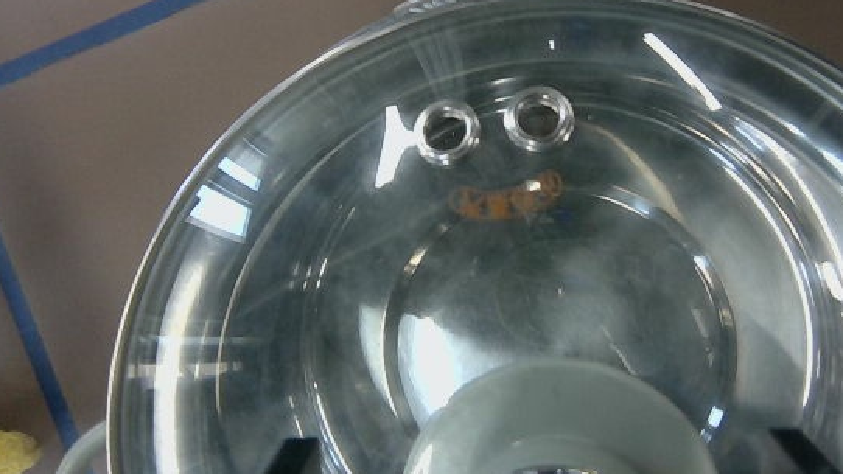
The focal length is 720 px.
> if the hand moves 7 centimetres straight ahead, does it still fall short of the lid at (408, 275)
yes
> how far sideways is the lid at (408, 275) from the tool tip
Report lengths in cm. Roughly is fine. Don't use digits.
four centimetres left
